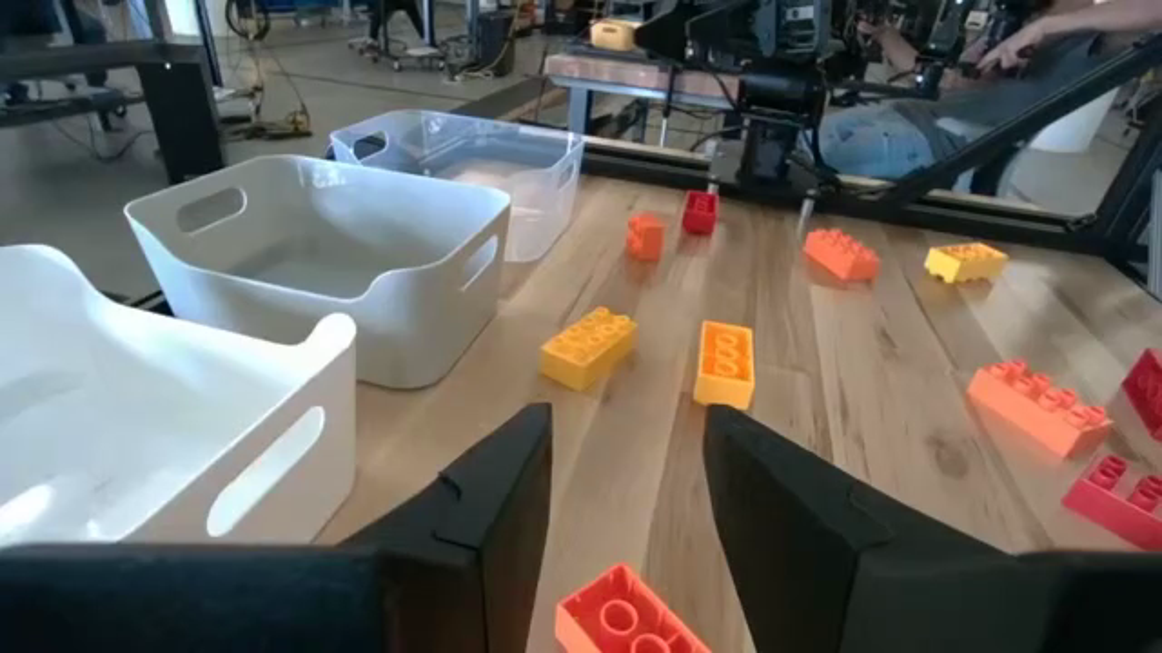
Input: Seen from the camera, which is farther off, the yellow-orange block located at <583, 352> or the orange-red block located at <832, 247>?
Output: the orange-red block
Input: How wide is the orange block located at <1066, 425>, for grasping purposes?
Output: 3.1 centimetres
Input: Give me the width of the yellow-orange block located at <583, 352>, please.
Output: 3.8 centimetres
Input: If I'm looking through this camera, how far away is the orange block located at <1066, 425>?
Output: 32.7 centimetres
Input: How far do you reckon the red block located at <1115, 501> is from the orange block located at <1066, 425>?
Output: 5.8 centimetres
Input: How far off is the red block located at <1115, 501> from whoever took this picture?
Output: 27.9 centimetres
